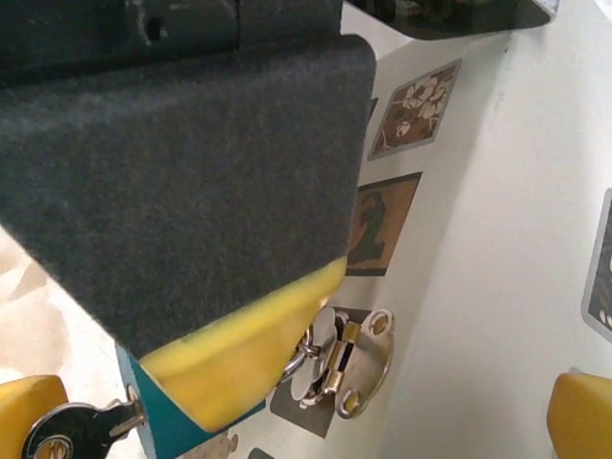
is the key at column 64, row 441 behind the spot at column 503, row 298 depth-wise no
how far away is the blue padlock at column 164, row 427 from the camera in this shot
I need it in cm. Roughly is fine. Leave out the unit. 9
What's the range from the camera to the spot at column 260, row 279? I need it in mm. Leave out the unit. 69
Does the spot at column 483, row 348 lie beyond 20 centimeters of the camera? no
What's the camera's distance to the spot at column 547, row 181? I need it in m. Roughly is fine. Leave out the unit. 0.12
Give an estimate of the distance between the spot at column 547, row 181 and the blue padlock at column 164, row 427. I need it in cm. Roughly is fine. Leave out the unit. 10
